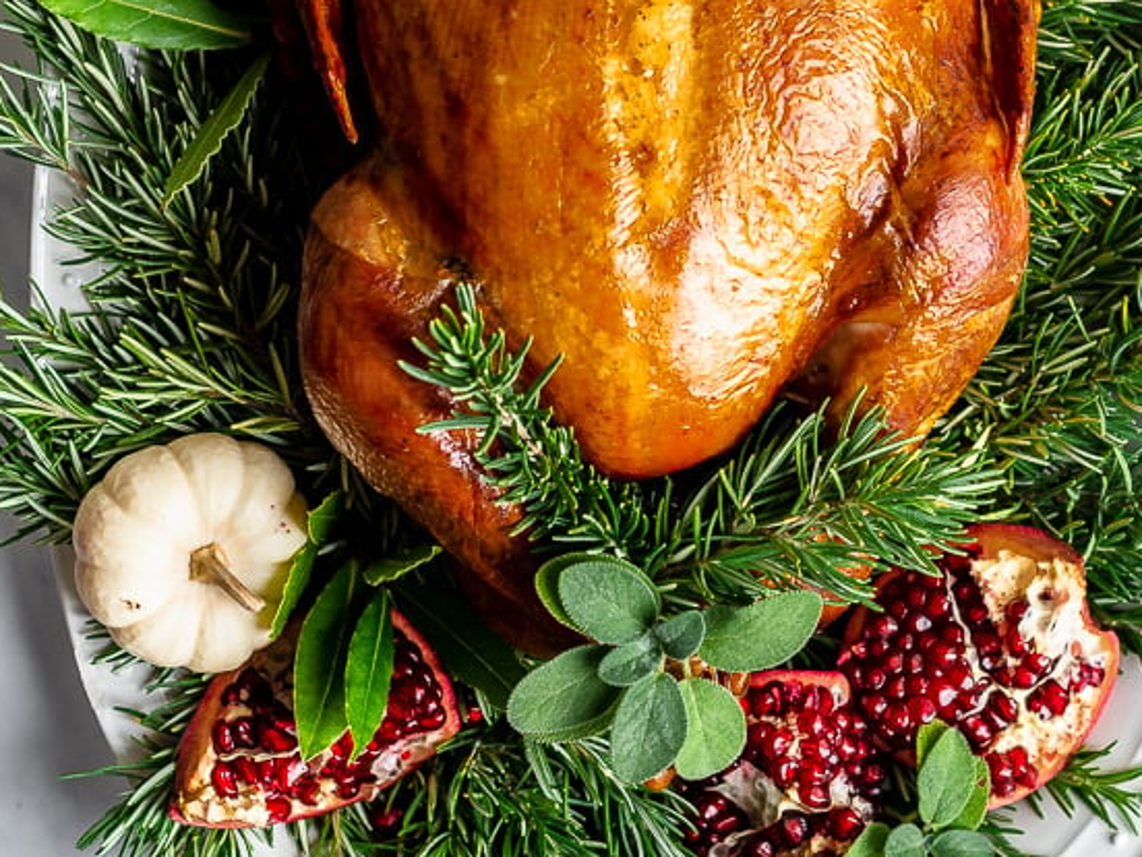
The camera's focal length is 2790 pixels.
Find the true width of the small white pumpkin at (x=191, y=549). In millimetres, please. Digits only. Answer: 73
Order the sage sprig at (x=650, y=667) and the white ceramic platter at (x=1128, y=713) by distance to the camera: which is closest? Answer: sage sprig
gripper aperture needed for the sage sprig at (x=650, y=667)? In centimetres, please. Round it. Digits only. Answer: 8
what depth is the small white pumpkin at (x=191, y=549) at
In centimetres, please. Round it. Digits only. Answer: 84
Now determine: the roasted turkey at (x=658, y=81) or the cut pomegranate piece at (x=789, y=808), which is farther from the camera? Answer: cut pomegranate piece
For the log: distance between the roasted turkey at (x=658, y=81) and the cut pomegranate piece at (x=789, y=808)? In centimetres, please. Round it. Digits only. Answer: 25
